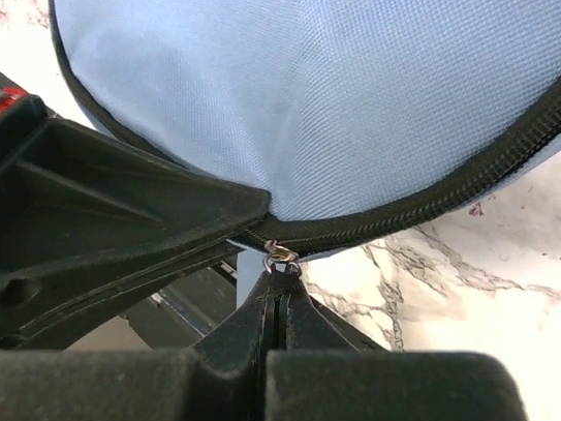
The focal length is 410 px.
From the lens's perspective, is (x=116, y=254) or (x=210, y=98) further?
(x=210, y=98)

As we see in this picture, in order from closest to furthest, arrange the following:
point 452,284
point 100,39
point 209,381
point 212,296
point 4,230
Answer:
1. point 209,381
2. point 4,230
3. point 100,39
4. point 452,284
5. point 212,296

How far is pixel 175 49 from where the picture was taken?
0.163 m

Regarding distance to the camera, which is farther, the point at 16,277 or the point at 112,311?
the point at 112,311

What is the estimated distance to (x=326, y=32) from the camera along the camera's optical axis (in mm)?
126

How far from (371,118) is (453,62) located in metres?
0.027

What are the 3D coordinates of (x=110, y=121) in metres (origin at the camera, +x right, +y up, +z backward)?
(-0.077, 0.040, -0.187)

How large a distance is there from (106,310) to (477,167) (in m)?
0.119

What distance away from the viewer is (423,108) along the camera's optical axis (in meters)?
0.114

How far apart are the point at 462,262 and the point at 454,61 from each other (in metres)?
0.149

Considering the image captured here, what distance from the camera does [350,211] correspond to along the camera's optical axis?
12.8 centimetres

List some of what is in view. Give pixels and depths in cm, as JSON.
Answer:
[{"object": "closed zipper", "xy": [462, 185], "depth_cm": 11.1}]

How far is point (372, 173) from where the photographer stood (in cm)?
12.4

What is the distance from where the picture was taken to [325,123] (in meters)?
0.128

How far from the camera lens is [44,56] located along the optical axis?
45.8 centimetres

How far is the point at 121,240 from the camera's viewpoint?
0.126 m

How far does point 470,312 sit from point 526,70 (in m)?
0.165

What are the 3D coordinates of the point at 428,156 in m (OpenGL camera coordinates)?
(0.043, 0.015, -0.116)
